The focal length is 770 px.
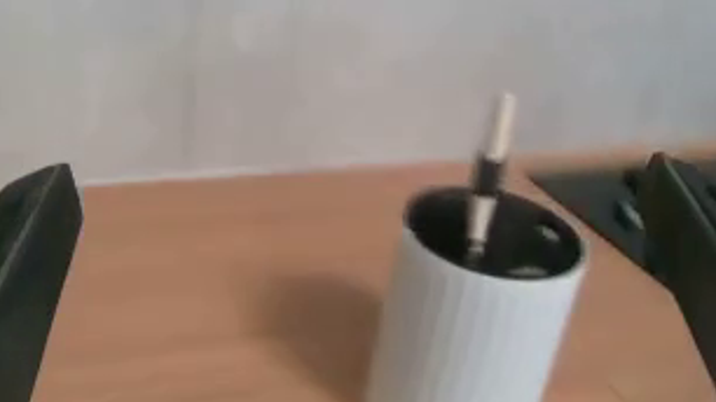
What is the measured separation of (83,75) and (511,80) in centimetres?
62.2

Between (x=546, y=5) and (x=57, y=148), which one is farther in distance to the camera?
(x=546, y=5)

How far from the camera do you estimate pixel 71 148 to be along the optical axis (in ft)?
3.093

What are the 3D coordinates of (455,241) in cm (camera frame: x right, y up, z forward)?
(7.3, -3.2, 59.7)

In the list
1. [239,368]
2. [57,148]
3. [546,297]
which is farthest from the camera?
[57,148]

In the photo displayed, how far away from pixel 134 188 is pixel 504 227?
21.73 inches

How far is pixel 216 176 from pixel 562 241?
57.5 cm

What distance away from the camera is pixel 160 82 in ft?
3.171

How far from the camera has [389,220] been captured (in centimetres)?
98.4

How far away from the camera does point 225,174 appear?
105.5 cm

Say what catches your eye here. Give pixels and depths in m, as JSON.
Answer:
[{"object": "holder", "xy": [476, 347], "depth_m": 0.564}]

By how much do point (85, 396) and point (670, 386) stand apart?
566mm

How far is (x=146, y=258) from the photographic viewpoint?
835mm

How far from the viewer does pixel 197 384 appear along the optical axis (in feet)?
2.196

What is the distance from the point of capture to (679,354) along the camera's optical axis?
0.827m

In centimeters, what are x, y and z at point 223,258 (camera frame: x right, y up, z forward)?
(-15.5, -6.5, 85.9)

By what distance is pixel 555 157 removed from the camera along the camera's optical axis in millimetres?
1272
